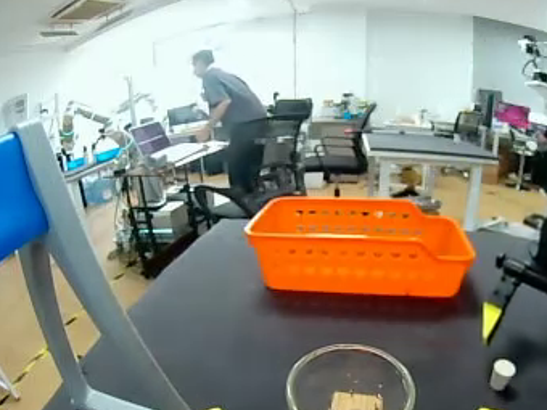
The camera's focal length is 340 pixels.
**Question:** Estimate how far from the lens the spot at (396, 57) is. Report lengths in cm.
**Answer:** 454.3 centimetres, roughly.

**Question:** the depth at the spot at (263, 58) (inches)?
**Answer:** 199.5 inches from the camera.

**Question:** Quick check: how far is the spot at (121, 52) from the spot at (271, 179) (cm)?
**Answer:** That's roughly 486.8 centimetres.

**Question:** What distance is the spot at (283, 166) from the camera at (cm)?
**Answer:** 201.3 centimetres from the camera.

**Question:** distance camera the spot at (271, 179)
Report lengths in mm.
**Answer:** Depth: 2070 millimetres.

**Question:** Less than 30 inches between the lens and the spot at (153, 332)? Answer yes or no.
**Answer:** Yes.

